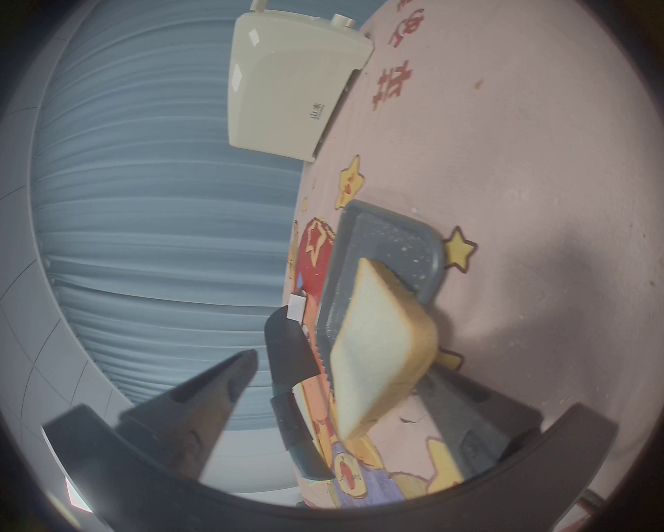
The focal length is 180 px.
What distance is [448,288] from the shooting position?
0.072 metres

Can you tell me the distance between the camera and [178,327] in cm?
98.5

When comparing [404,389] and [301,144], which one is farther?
[301,144]

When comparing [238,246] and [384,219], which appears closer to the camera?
[384,219]

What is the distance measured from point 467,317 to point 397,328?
0.106 ft

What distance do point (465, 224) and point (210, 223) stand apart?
101.5 centimetres

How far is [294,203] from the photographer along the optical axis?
89.2cm

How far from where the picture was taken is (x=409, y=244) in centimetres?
9.1

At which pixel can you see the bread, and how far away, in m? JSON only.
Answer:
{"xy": [382, 345], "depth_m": 0.069}

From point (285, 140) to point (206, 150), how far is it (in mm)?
719

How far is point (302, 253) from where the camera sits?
13.14 inches

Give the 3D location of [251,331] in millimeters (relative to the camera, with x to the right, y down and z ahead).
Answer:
(-591, 488, 1215)

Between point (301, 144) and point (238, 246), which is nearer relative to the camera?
point (301, 144)

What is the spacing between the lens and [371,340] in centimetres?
8.0

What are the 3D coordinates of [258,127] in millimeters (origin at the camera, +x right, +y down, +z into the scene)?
(-111, -207, 216)

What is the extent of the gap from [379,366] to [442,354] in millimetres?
32

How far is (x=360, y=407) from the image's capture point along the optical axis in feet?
0.245

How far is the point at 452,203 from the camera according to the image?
0.070 metres
